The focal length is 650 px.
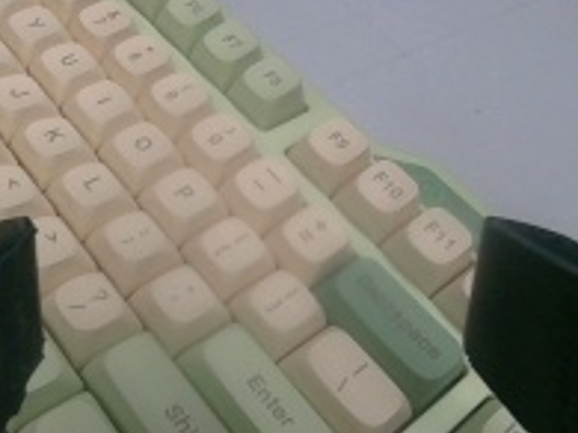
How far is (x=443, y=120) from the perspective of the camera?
10.82 inches

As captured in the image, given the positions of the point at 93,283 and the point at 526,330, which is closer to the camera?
the point at 526,330

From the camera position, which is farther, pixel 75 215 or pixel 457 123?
pixel 457 123

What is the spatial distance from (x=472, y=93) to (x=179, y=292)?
194 mm

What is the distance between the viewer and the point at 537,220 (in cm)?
25.2

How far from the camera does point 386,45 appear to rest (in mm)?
299

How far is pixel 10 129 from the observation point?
16.4 cm

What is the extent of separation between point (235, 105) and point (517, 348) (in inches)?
4.76

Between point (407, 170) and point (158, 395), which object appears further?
point (407, 170)

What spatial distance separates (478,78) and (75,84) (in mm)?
191

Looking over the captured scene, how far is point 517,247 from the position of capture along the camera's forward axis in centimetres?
9.6

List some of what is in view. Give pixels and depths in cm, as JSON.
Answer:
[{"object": "keyboard", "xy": [96, 152], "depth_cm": 17.1}]

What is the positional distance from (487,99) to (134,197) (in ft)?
0.608

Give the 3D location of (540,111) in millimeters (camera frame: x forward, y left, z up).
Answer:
(301, -109, 46)

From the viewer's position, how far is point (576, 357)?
0.084 meters

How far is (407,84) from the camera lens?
0.283m

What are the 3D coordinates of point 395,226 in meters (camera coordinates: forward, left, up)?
(0.174, -0.027, -0.003)

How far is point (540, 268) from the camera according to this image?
3.57 inches
